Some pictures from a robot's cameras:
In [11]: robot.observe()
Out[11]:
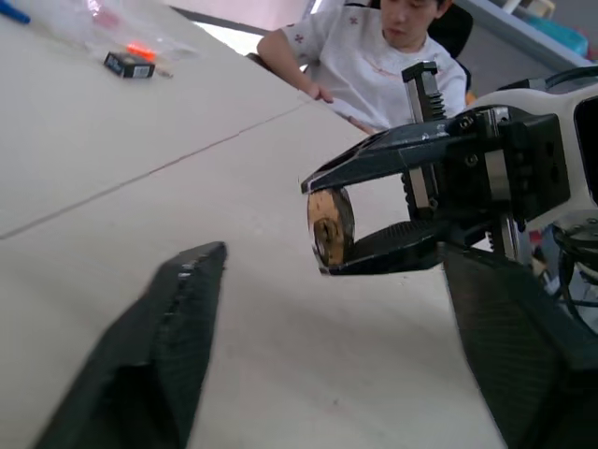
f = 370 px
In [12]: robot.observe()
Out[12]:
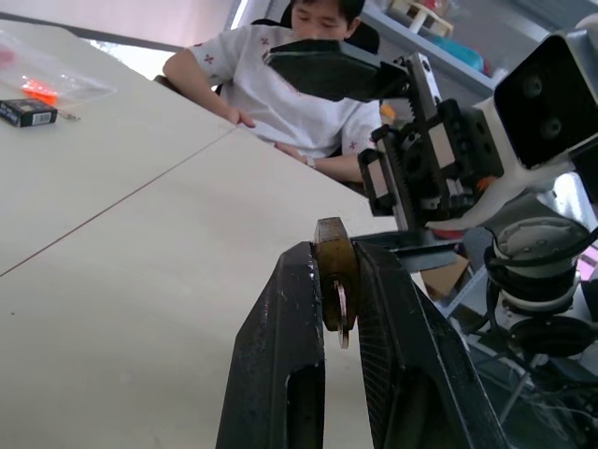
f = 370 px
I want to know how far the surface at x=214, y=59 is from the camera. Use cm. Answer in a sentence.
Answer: The picture puts the surface at x=214, y=59 at a depth of 92.5 centimeters.
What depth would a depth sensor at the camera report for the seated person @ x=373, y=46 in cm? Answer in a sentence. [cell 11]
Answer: The range from the camera to the seated person @ x=373, y=46 is 93.7 centimeters.
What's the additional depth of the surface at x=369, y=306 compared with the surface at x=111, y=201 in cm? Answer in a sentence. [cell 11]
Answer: Along the depth axis, the surface at x=369, y=306 lies beyond the surface at x=111, y=201 by 4.3 centimeters.
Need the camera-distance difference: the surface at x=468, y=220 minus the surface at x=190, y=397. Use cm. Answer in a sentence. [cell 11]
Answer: The surface at x=468, y=220 sits deeper in the scene than the surface at x=190, y=397, by 7.6 centimeters.
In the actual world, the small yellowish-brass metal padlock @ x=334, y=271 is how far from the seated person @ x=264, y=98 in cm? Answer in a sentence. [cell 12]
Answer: The small yellowish-brass metal padlock @ x=334, y=271 and the seated person @ x=264, y=98 sit about 92.0 centimeters from each other.
